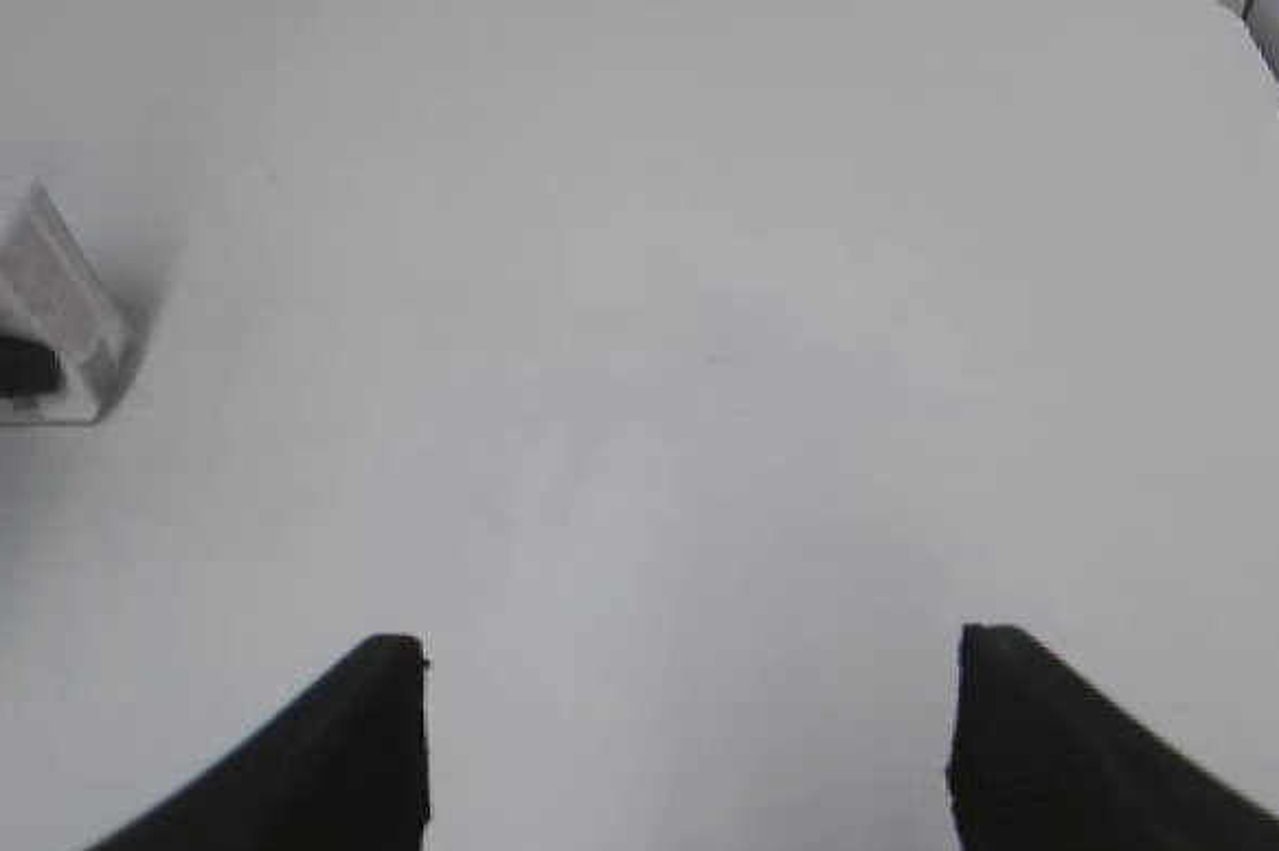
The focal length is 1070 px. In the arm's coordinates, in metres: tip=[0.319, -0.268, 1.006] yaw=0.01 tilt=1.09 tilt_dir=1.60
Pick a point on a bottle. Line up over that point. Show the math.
Bottle: pixel (51, 308)
Where the gripper would land: below the picture
Error right in the picture ≈ -0.250 m
Error up in the picture ≈ 0.269 m
Picture right, in the arm's axes = (cos(yaw), sin(yaw)) = (cos(0.01), sin(0.01)) = (1.000, 0.010)
Picture up, in the arm's axes = (-sin(yaw), cos(yaw)) = (-0.010, 1.000)
Move = error right * picture right + error up * picture up = -0.250 * (1.000, 0.010) + 0.269 * (-0.010, 1.000) = (-0.253, 0.267) m
New position = tip + move = (0.319, -0.268) + (-0.253, 0.267) = (0.066, -0.001) m
Length of the move = sqrt((-0.253)^2 + 0.267^2) = 0.368 m
Lined up to begin with (within 0.02 m)? 0.368 >= 0.02, so no
